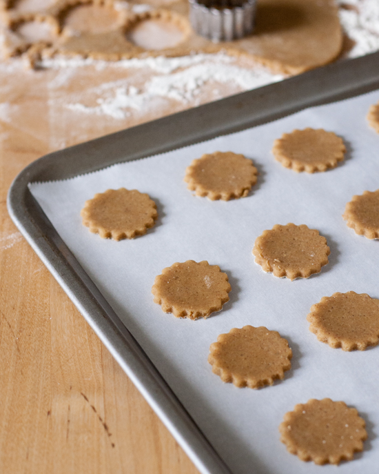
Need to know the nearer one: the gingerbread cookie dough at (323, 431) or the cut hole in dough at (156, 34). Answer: The gingerbread cookie dough
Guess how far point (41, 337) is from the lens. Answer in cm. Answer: 50.3 cm
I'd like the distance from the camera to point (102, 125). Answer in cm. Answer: 63.5 cm
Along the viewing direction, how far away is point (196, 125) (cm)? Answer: 61.2 cm
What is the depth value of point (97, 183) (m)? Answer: 0.578 m
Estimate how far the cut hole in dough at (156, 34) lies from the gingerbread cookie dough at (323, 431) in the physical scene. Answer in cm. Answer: 41.1 cm
